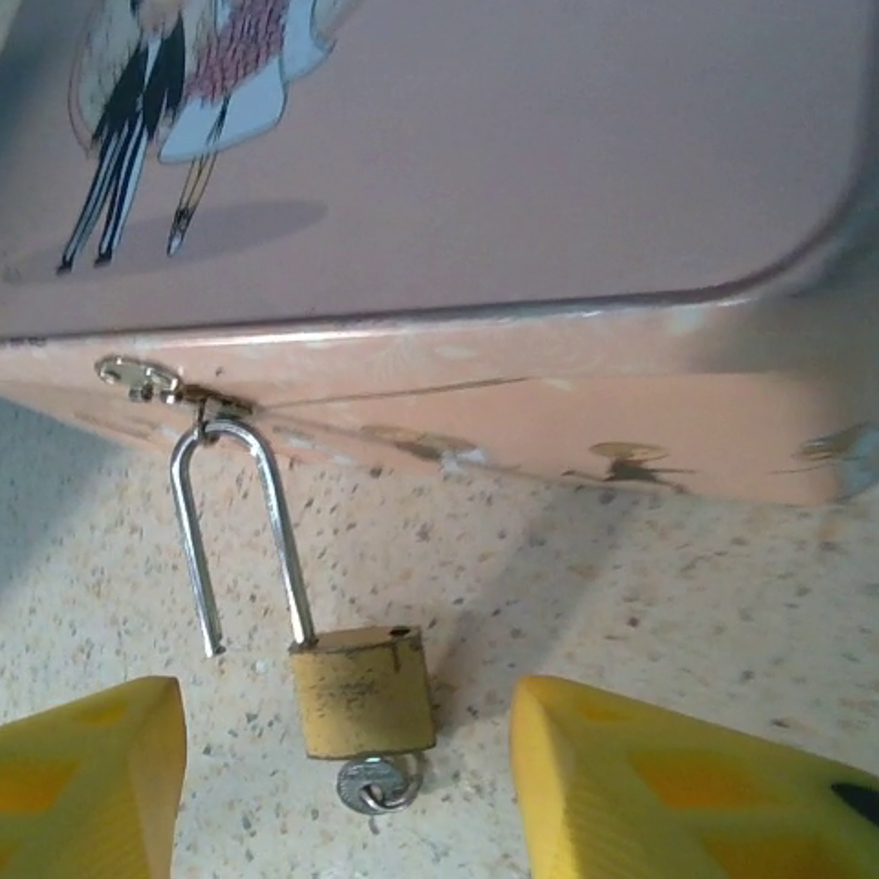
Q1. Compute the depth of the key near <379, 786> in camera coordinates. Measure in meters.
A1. Its depth is about 0.163 m.

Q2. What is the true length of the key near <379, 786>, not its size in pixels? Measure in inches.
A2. 0.8 in or so.

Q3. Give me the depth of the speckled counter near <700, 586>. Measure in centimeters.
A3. Depth: 14.2 cm.

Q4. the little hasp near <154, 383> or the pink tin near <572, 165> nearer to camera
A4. That's the pink tin.

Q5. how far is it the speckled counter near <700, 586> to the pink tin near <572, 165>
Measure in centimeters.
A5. About 9.3 cm.

